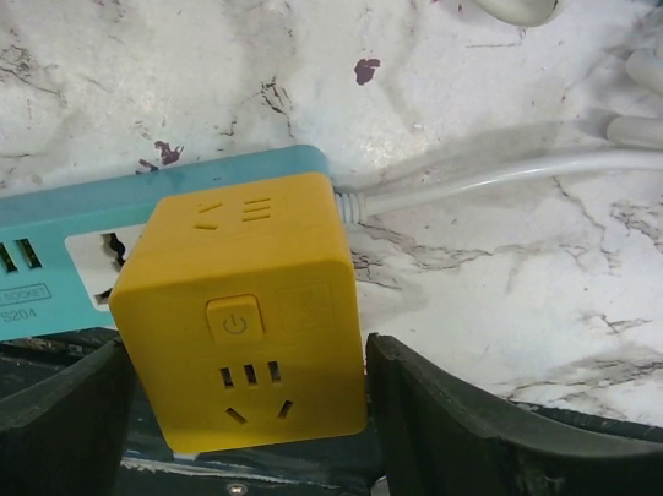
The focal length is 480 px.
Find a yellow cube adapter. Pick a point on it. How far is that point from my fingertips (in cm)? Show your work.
Where the fingertips would meet: at (255, 348), depth: about 14.9 cm
Yellow cube adapter: at (234, 303), depth: about 11.4 cm
Ahead = object depth - fingertip depth = 11.4 - 14.9 = -3.5 cm
Right of the fingertips: about -0.4 cm
Down from the fingertips: about -1.5 cm
Distance = sqrt(ahead^2 + right^2 + down^2) = sqrt((-3.5)^2 + (-0.4)^2 + (-1.5)^2) = 3.8 cm
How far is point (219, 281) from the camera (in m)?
0.11
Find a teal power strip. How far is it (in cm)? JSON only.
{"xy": [27, 263], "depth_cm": 17.8}
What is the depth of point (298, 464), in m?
0.29
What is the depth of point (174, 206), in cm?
14.8
